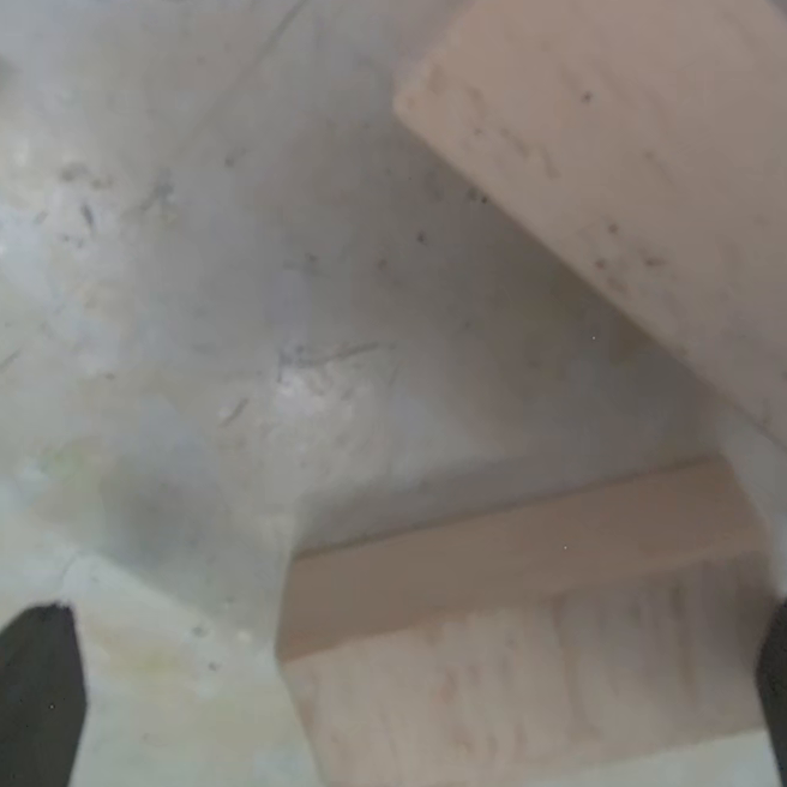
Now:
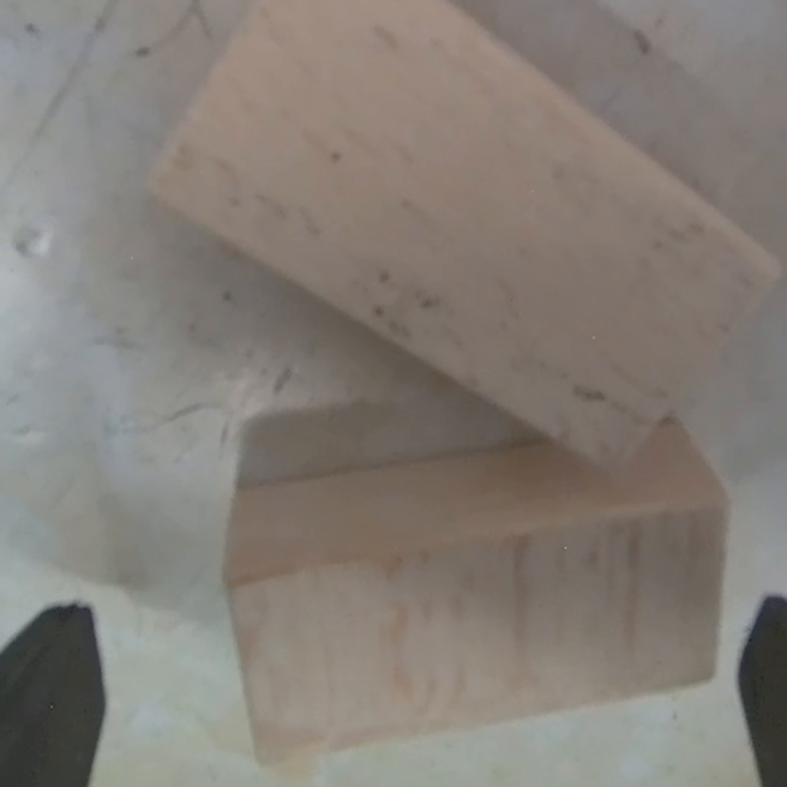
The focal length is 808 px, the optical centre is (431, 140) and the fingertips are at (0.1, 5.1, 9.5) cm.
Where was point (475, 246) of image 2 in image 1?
[710, 209]
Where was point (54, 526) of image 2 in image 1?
[217, 447]
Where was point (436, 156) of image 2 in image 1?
[686, 109]
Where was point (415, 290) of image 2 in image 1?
[641, 247]
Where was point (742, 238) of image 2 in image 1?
out of view
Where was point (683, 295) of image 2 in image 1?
out of view
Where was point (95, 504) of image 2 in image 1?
[259, 431]
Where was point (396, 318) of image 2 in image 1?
[616, 274]
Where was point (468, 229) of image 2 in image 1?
[705, 190]
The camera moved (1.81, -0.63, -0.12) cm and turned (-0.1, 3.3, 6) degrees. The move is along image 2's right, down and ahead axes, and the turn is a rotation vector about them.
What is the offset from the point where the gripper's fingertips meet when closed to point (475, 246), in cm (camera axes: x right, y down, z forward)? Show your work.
Same point in image 1: (710, 209)
Lens distortion: small
Without the rotation = (710, 209) rotated by (0.1, -3.3, -6) degrees = (664, 180)
Shift in x = 664 - 475 = 189 px
Pixels from centre = 664 - 431 = 233 px
Depth = (focal length * move right - pixels from centre * move ahead) / shift = (808 * 1.81 - 233 * (-0.12)) / 189 = (1462.48 - (-27.96)) / 189 = 1490.44 / 189 = 7.9 cm
Right of the camera = (x - centre x) * depth / focal length = (475 - 431) * 7.9 / 808 = 0.4 cm
Down from the camera = (y - centre y) * depth / focal length = (246 - 140) * 7.9 / 808 = 1.0 cm
Offset = (right, down, depth) - fingertips = (0.4, 1.0, 7.9) - (0.1, 5.1, 9.5) = (0.3, -4.1, -1.6) cm
Would closing now pinch that exact spot? no
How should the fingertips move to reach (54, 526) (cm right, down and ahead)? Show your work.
Same point in image 1: (217, 447)
Lens distortion: small
Without the rotation = (217, 447) rotated by (0.1, -3.3, -6) degrees = (201, 474)
Shift in x = 201 - 54 = 147 px
Pixels from centre = 201 - 431 = -230 px
Depth = (focal length * move right - pixels from centre * move ahead) / shift = (808 * 1.81 - (-230) * (-0.12)) / 147 = (1462.48 - 27.6) / 147 = 1434.88 / 147 = 9.8 cm
Right of the camera ~ -4.5 cm
Down from the camera ~ 4.3 cm
Offset = (right, down, depth) - fingertips = (-4.5, 4.3, 9.8) - (0.1, 5.1, 9.5) = (-4.6, -0.8, 0.3) cm
Would closing now pinch that exact spot? maybe
